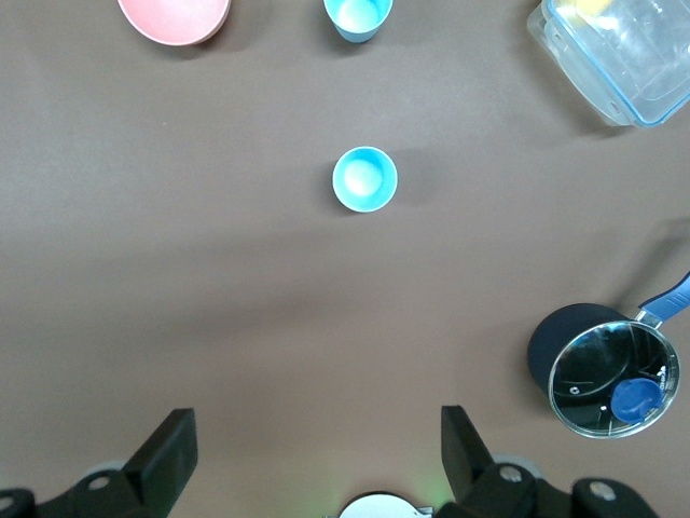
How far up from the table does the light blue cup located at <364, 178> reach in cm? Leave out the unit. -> 5.5
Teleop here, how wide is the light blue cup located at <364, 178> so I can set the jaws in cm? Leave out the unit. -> 8.0
